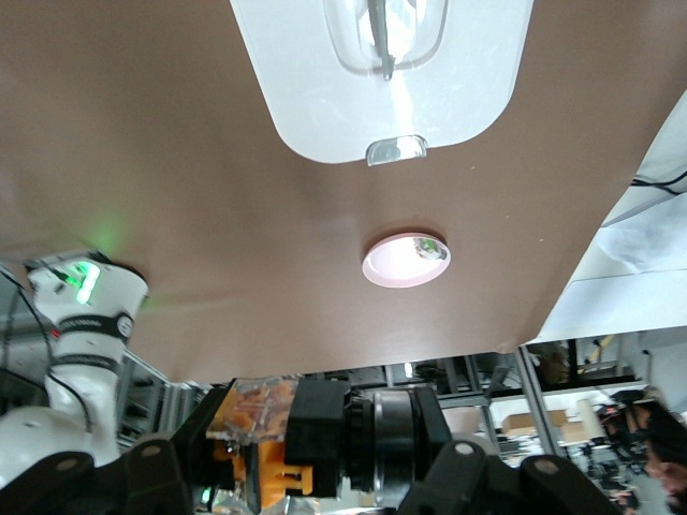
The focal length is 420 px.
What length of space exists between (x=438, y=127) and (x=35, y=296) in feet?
2.667

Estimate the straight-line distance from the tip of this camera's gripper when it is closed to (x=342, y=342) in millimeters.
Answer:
1065

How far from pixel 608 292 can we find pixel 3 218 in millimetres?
1338

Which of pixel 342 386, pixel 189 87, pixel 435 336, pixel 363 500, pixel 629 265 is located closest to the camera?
pixel 342 386

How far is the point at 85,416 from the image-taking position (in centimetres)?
69.9

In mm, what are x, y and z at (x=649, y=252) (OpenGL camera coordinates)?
(679, 21, -923)

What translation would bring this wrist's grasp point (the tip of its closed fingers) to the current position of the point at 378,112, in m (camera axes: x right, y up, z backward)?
(0.041, 0.209, -0.241)

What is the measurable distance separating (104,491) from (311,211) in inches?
25.70

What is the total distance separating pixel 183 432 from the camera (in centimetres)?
12.2

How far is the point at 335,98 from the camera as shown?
39.0cm

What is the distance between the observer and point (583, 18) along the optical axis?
1.629 ft

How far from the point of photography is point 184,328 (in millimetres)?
1067

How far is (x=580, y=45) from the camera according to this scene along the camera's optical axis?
0.523m

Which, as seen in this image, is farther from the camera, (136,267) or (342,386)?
(136,267)

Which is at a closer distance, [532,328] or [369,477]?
[369,477]

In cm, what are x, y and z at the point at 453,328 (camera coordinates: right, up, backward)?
(30.7, -19.2, -119.7)

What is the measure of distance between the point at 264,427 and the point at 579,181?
770mm

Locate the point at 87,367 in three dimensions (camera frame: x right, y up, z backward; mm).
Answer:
(-450, -183, -715)

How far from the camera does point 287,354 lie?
4.132ft

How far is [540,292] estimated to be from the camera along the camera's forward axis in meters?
1.057

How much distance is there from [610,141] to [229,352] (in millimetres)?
1048

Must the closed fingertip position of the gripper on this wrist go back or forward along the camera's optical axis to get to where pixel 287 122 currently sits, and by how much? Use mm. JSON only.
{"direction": "forward", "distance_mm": 246}

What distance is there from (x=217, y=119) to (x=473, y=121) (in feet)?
1.129

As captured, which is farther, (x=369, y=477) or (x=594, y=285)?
(x=594, y=285)

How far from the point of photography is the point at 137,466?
0.104 m

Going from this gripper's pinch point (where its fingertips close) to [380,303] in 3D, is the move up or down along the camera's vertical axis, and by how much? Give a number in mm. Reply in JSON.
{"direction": "down", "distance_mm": 39}

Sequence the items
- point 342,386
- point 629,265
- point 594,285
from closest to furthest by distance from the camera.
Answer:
point 342,386
point 629,265
point 594,285
